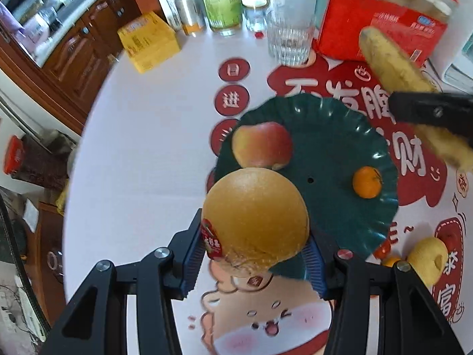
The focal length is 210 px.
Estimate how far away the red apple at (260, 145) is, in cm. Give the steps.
Actual size ~ 6.8 cm
Edges: (231, 145), (292, 145)
Apparent size = 292 - 231 = 61 px
Depth = focal length * actual size / apparent size = 210 * 6.8 / 61 = 23.4 cm
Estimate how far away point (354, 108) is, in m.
0.296
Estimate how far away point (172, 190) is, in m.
0.267
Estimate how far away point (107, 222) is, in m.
0.253
